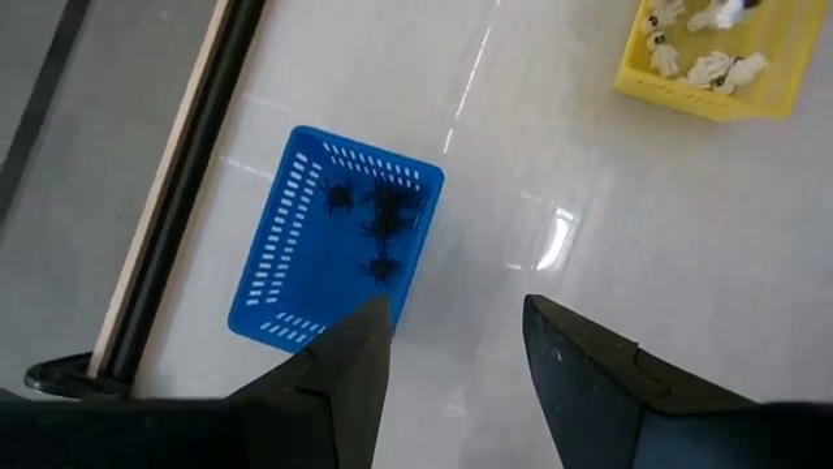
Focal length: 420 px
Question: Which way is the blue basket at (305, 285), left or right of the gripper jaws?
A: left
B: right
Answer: A

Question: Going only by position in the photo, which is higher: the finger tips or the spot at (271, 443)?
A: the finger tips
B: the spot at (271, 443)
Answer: A

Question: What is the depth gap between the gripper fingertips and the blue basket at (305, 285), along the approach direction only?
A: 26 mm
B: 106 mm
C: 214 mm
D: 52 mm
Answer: C

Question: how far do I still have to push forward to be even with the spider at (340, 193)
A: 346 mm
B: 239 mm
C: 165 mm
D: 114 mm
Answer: B

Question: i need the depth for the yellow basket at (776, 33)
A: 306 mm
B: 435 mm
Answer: A

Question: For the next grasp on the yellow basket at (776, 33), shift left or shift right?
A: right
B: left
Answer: A

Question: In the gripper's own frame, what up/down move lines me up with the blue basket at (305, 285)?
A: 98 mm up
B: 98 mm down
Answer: B

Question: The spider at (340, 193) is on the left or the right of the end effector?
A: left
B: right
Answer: A

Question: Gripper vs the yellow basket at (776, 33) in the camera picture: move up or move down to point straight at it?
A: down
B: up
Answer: B

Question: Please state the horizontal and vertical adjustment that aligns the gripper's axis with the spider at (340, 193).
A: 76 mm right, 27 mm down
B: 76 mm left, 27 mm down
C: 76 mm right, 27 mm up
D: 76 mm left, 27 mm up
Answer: B

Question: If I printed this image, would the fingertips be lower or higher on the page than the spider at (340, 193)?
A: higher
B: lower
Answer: B

